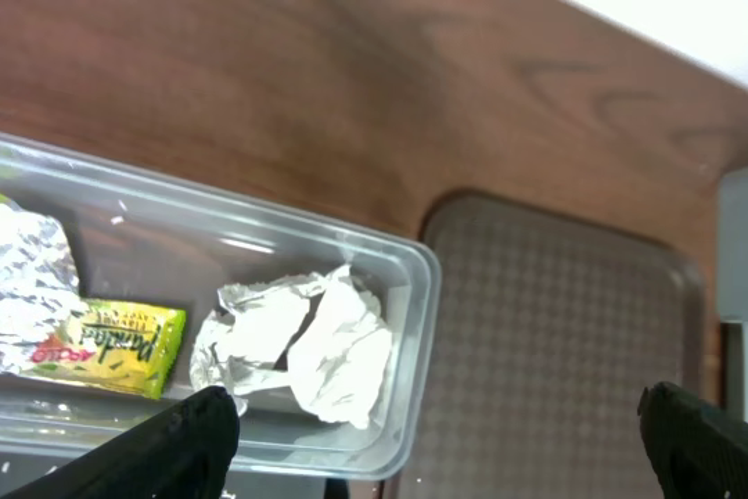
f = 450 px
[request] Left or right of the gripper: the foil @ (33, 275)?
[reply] Left.
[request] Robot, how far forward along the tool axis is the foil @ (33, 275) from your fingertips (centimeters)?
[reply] 16.1 centimeters.
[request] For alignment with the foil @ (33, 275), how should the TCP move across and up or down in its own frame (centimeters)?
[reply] 24.0 centimeters left / 5.8 centimeters down.
